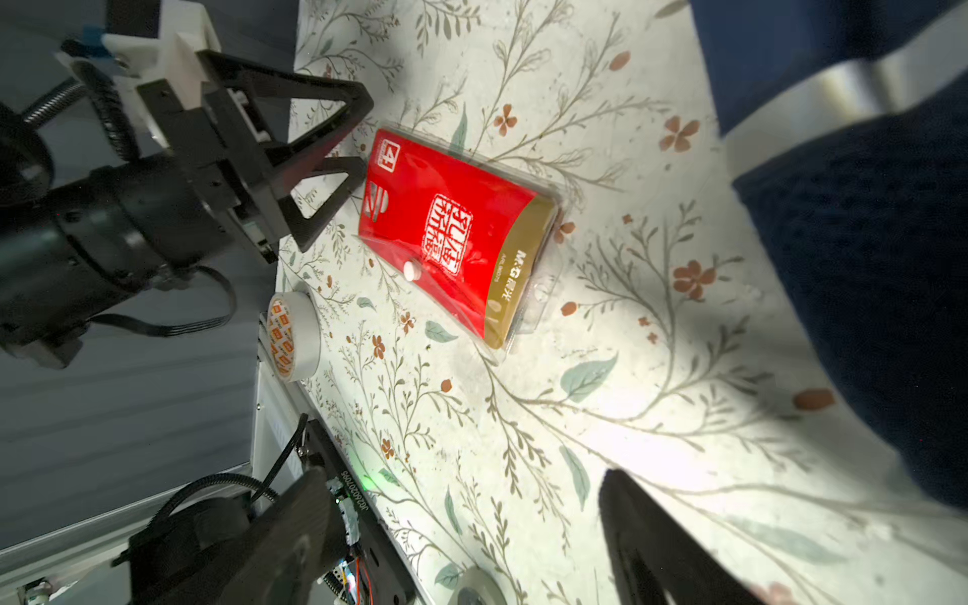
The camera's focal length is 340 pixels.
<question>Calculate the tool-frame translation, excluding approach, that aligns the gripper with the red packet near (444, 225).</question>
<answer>Left by 11 mm; up by 32 mm.</answer>
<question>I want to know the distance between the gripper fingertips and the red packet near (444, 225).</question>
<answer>About 138 mm.</answer>
